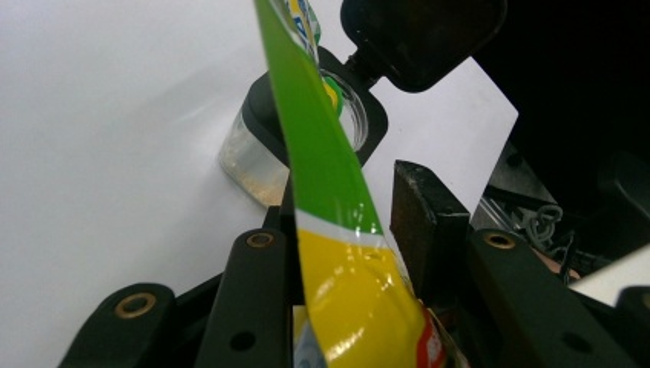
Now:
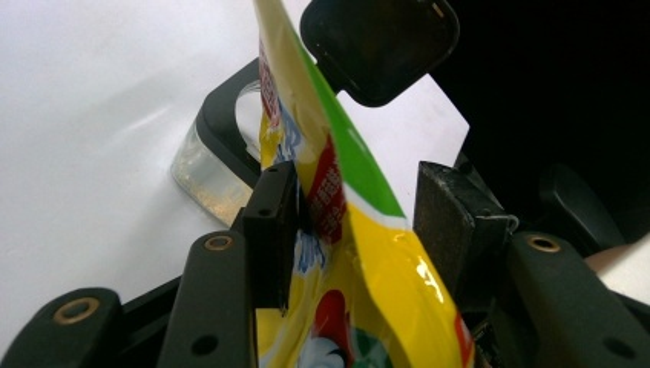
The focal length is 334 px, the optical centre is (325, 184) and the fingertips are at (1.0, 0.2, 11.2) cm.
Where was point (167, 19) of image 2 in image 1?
[214, 15]
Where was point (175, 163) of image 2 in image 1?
[222, 151]
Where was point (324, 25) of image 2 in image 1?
[364, 11]
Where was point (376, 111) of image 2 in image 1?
[417, 97]
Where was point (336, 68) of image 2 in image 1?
[376, 54]
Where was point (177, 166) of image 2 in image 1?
[224, 154]
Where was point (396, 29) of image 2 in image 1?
[438, 11]
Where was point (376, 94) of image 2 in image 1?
[417, 79]
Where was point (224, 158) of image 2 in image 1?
[269, 145]
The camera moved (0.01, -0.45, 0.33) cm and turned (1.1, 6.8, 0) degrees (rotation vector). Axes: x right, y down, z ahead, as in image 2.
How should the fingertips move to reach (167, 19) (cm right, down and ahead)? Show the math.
In image 1: (214, 15)
Lens distortion: small
Corrected for the turn = (214, 15) rotated by (-1.1, -6.8, 0) degrees = (169, 15)
Shift in y = 15 − 19 = -4 px, too small to triangulate
Depth ≈ 25.7 cm
Right of the camera = (x − centre x) × depth ÷ focal length = (167 − 325) × 25.7 ÷ 334 = -12.2 cm
Down from the camera = (y − centre y) × depth ÷ focal length = (19 − 184) × 25.7 ÷ 334 = -12.7 cm
From the fingertips = (right, down, depth) − fingertips = (-12.2, -12.7, 25.7) − (1.0, 0.2, 11.2) = (-13.2, -12.9, 14.5) cm
Between the fingers? no
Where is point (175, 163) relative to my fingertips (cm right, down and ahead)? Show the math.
In image 1: (222, 151)
Lens distortion: small
Corrected for the turn = (222, 151) rotated by (-1.1, -6.8, 0) degrees = (177, 156)
Shift in y = 156 − 163 = -7 px, too small to triangulate
Depth ≈ 21.8 cm
Right of the camera = (x − centre x) × depth ÷ focal length = (175 − 325) × 21.8 ÷ 334 = -9.8 cm
Down from the camera = (y − centre y) × depth ÷ focal length = (163 − 184) × 21.8 ÷ 334 = -1.4 cm
From the fingertips = (right, down, depth) − fingertips = (-9.8, -1.4, 21.8) − (1.0, 0.2, 11.2) = (-10.8, -1.6, 10.6) cm
Between the fingers? no
